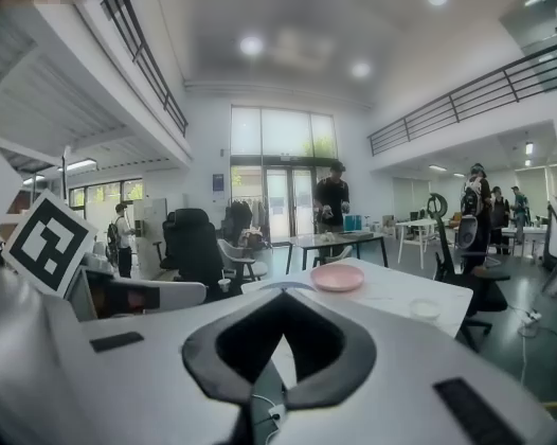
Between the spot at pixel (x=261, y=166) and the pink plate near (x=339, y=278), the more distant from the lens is the spot at pixel (x=261, y=166).
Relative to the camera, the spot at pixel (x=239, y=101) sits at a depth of 3.97m.
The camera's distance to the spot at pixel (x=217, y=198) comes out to 3.91m.
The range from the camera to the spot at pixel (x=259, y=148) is 4.38m.
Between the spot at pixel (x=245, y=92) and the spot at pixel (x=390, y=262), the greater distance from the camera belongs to the spot at pixel (x=245, y=92).
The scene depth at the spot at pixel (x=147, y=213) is 3.25m.
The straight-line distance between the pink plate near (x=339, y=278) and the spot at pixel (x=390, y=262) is 2.66m.
